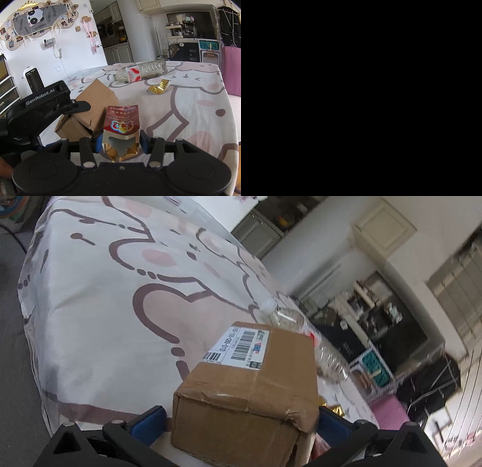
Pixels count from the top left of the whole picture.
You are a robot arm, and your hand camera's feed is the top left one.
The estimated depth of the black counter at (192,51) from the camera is 60.5 inches.
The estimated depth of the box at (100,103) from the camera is 8.0 inches.
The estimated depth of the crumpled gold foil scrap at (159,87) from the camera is 11.5 inches.
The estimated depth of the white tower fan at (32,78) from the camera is 17.1 inches.
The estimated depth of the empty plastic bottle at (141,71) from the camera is 15.5 inches.
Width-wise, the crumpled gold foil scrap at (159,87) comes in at 1.1 inches.
